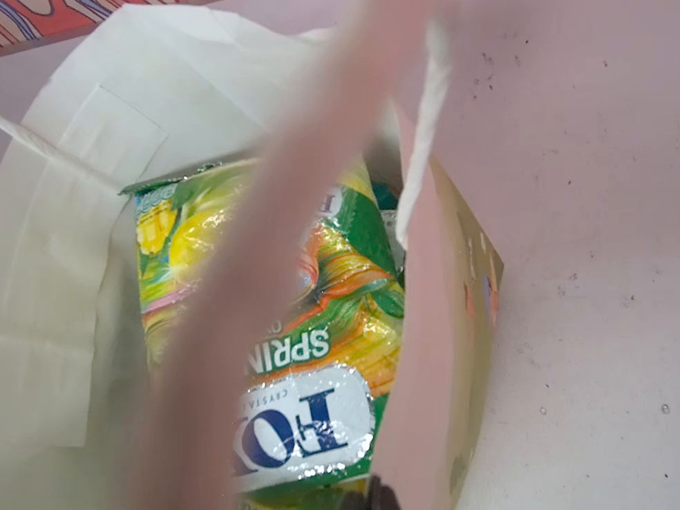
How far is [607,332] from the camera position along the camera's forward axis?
0.33m

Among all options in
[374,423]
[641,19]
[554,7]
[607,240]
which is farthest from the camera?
[554,7]

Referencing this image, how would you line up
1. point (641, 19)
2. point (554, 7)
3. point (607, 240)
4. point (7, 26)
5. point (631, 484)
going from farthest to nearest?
point (7, 26) > point (554, 7) > point (641, 19) > point (607, 240) > point (631, 484)

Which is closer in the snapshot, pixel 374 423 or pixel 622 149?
pixel 374 423

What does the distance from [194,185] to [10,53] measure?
68.5 centimetres

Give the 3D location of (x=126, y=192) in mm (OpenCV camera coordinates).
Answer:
(-106, -29, 237)

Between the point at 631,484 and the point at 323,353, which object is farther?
the point at 631,484

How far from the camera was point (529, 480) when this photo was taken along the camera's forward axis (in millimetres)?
316

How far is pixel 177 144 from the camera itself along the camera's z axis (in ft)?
0.78

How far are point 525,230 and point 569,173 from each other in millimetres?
59

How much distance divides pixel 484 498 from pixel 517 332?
0.370ft

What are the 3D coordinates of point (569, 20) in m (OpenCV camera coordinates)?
(0.214, -0.204, 0.419)

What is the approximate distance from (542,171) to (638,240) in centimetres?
8.9

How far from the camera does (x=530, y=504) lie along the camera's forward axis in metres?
0.31

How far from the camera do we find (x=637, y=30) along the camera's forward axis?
1.294 ft

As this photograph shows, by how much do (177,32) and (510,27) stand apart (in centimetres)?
35.4

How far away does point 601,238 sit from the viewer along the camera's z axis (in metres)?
0.35

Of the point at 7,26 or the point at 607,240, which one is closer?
the point at 607,240

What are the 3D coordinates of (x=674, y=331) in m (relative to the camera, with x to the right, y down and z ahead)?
(0.235, 0.050, 0.316)

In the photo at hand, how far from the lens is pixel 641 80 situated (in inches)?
14.92

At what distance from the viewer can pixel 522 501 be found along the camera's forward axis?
1.031 feet

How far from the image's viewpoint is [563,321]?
0.34 metres

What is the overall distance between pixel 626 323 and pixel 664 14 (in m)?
0.27
